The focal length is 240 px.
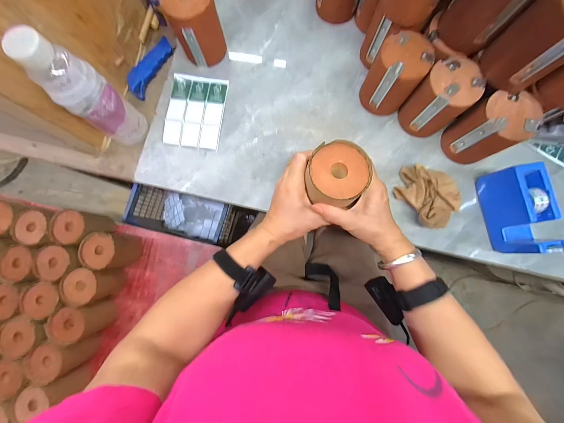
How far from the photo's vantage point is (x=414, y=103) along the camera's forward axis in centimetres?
39.2

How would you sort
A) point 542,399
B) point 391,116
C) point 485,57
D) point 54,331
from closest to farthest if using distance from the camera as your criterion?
point 485,57
point 391,116
point 54,331
point 542,399

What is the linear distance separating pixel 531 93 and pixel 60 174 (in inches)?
65.64

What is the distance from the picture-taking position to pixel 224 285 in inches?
12.29

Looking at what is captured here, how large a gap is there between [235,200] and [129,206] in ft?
2.081

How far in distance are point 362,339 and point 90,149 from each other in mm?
519

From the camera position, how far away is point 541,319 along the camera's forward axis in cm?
106.6

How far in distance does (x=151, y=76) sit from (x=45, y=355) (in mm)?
641

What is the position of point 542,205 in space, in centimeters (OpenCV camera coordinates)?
(36.8, -0.9, 34.0)

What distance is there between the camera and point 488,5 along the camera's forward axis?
0.293 meters

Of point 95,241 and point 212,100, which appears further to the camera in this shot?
point 95,241

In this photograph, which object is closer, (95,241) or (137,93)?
(137,93)

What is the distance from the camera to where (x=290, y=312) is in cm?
35.1

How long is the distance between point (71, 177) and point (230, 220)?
0.866 meters

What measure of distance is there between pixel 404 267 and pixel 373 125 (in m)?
0.260

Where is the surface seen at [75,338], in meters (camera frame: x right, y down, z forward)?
(-0.459, 0.283, 0.536)

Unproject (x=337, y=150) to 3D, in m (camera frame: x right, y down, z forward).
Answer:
(0.075, -0.082, 0.326)

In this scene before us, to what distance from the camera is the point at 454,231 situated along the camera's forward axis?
40.8 cm

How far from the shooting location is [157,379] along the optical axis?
9.36 inches

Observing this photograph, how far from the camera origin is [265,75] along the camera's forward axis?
1.483 ft

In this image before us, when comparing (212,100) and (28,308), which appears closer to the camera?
(212,100)

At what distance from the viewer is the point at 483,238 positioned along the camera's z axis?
413mm

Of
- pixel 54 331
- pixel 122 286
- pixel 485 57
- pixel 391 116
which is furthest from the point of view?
pixel 122 286
